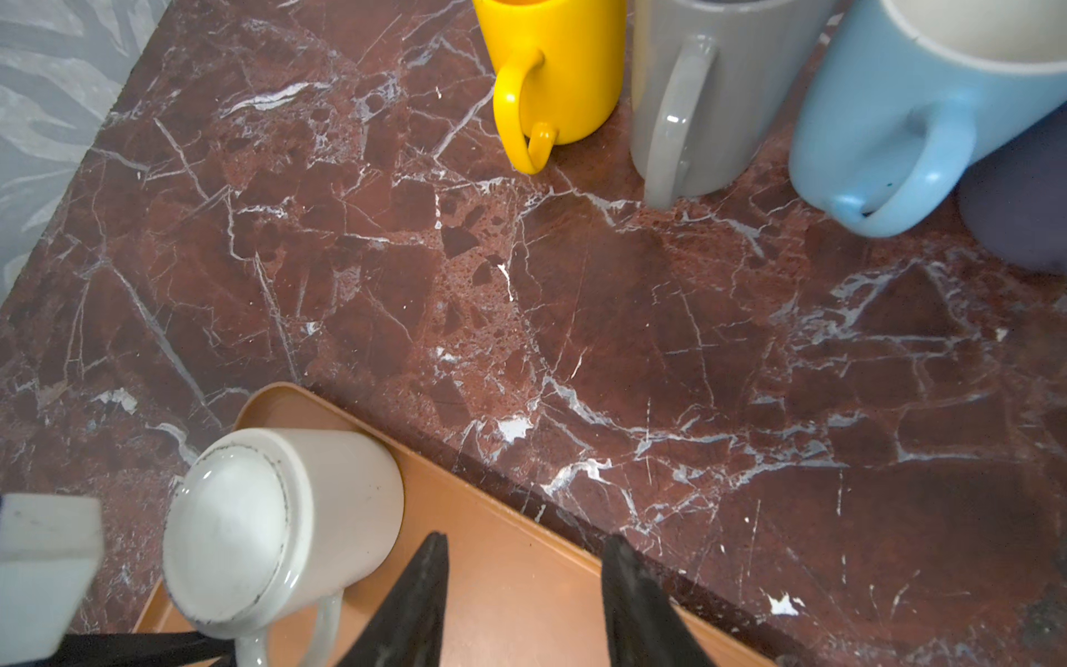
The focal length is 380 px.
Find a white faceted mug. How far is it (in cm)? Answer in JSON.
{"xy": [287, 506], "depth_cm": 16.8}
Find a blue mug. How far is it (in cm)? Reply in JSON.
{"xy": [939, 75], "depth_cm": 12.5}
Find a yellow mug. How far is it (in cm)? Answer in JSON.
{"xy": [557, 43], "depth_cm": 18.7}
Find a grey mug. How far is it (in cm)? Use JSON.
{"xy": [720, 56], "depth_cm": 14.6}
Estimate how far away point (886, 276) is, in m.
0.20
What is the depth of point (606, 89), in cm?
22.9
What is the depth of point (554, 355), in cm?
23.6
